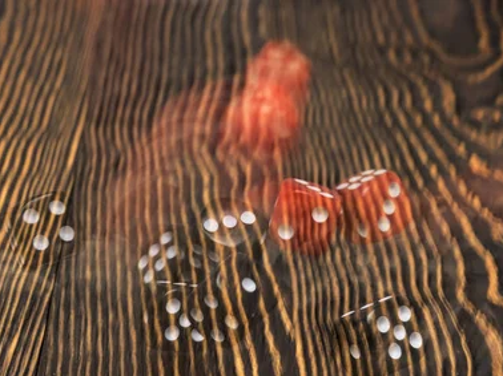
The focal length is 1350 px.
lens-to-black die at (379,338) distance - 29 cm.
